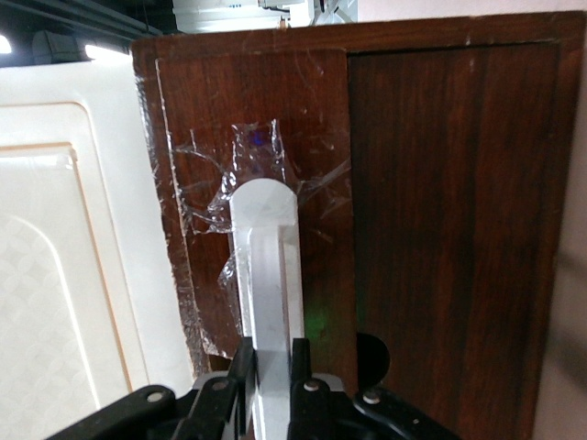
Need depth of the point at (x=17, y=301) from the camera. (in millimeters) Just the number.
201
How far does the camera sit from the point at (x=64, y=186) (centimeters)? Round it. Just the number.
18
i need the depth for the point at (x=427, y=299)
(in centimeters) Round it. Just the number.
19
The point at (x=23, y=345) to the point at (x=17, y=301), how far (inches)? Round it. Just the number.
1
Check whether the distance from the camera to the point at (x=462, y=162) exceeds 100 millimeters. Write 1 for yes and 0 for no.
1
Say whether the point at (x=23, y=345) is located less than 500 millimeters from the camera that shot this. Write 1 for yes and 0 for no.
1
